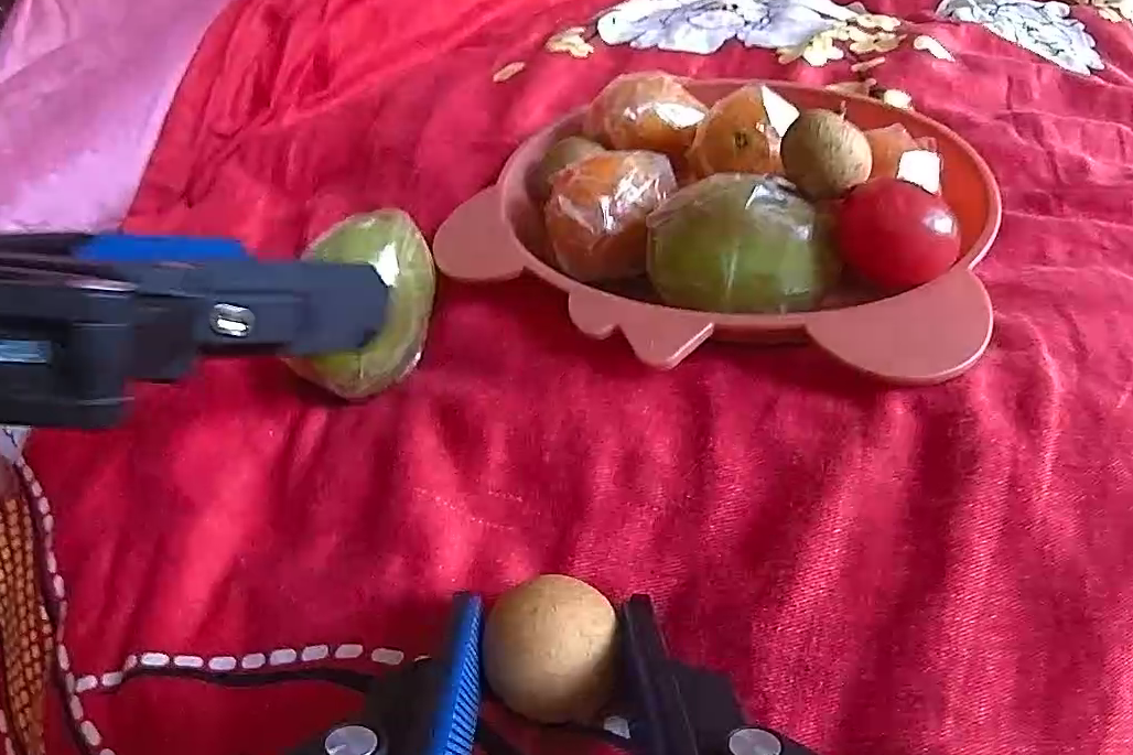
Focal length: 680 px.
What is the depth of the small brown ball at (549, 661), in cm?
11.9
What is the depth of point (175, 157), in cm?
32.4
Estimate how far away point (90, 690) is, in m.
0.13
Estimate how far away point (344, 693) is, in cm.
12.7
